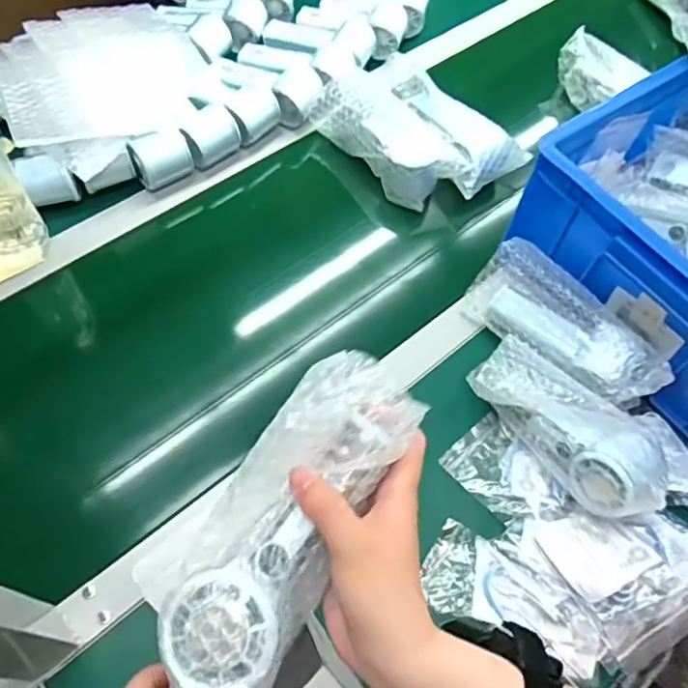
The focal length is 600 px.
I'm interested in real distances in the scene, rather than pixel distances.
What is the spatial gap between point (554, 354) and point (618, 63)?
1.488ft

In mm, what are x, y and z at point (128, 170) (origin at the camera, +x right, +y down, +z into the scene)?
(-249, -200, 696)

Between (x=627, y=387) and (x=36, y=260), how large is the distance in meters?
0.622

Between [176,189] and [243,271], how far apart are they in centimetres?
58.1

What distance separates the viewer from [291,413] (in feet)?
0.964

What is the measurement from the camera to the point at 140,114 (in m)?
0.689

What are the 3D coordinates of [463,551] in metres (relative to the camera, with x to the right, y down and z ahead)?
(0.104, 0.181, 0.528)

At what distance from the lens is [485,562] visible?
52.0cm

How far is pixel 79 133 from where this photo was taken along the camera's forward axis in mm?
649

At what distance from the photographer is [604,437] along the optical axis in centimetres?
52.0

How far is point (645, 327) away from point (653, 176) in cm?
22.5

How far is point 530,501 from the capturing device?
1.804ft

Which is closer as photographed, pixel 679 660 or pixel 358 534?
pixel 358 534

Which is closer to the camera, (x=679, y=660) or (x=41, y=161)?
(x=41, y=161)

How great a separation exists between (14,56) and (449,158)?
51.8 cm

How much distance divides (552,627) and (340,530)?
0.943 feet

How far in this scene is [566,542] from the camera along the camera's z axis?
0.517 metres

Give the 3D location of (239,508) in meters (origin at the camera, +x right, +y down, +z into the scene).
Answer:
(-0.052, 0.082, 0.300)

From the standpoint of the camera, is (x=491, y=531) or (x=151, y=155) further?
(x=151, y=155)

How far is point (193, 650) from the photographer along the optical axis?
28.7 cm

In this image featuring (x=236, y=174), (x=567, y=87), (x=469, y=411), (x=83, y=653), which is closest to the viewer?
(x=83, y=653)

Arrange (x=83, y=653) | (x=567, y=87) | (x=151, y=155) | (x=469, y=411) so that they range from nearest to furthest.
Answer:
(x=83, y=653) < (x=469, y=411) < (x=151, y=155) < (x=567, y=87)

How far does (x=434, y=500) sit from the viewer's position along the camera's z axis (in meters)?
0.553
